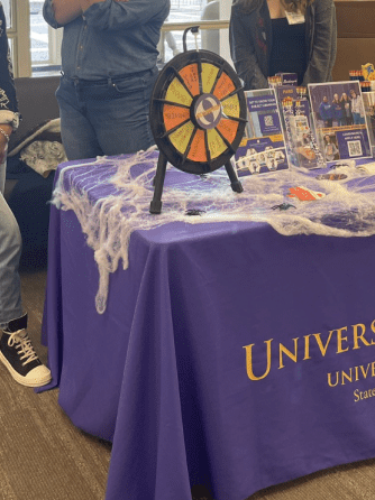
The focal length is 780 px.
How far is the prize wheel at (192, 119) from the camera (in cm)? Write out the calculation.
Edges: (200, 49), (199, 174)
Physical size ≈ 31.6 cm
Apparent size = √((200 - 199)² + (174 - 49)²) = 125 px
Distance = focal length · physical size / apparent size = 780 · 31.6 / 125 = 197.2 cm
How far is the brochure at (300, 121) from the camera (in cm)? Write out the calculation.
Edges: (291, 85), (308, 168)
Physical size ≈ 25.7 cm
Apparent size = √((308 - 291)² + (168 - 85)²) = 85 px
Distance = focal length · physical size / apparent size = 780 · 25.7 / 85 = 235.8 cm
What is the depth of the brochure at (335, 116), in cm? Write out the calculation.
Edges: (333, 82), (345, 159)
Physical size ≈ 24.3 cm
Apparent size = √((345 - 333)² + (159 - 82)²) = 78 px
Distance = focal length · physical size / apparent size = 780 · 24.3 / 78 = 243.0 cm
